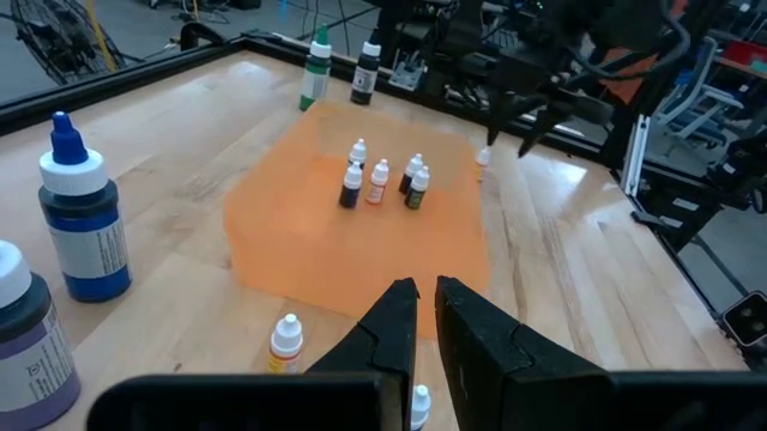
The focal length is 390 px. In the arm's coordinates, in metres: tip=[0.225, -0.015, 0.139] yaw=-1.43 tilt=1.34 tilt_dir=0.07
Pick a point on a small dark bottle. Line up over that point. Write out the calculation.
Small dark bottle: pixel (352, 178)
Where the gripper would land: below the picture
Gap right in the picture: about -0.015 m
Gap up in the picture: about 0.260 m
Picture right, in the arm's axes = (cos(yaw), sin(yaw)) = (cos(-1.43), sin(-1.43)) = (0.140, -0.990)
Picture up, in the arm's axes = (-sin(yaw), cos(yaw)) = (0.990, 0.140)
Move = gap right * picture right + gap up * picture up = -0.015 * (0.140, -0.990) + 0.260 * (0.990, 0.140) = (0.255, 0.051) m
New position = tip + move = (0.225, -0.015) + (0.255, 0.051) = (0.480, 0.036) m
Distance to move = sqrt(0.255^2 + 0.051^2) = 0.260 m
Lined up to begin with (within 0.02 m)? 0.260 >= 0.02, so no
